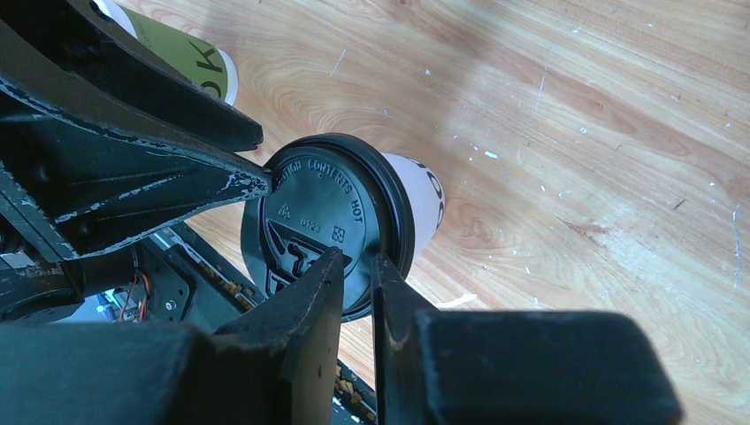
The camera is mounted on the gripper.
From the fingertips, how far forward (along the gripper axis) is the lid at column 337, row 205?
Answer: Approximately 23 millimetres.
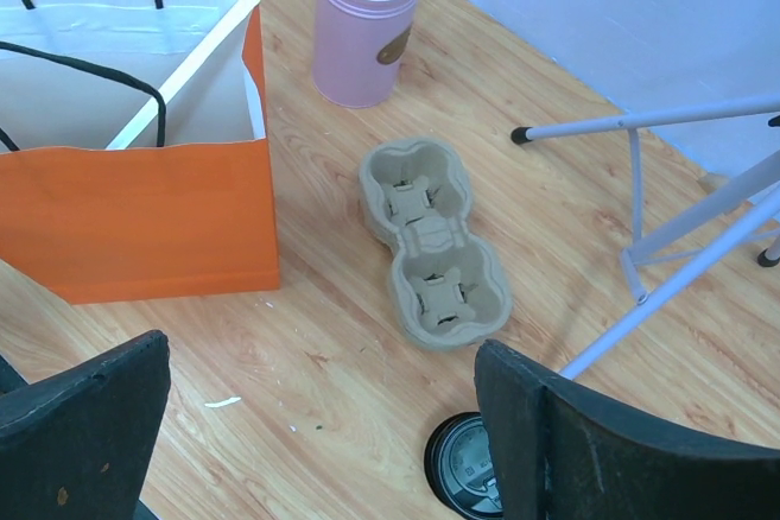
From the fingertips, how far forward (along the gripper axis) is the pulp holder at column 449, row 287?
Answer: Approximately 244 millimetres.
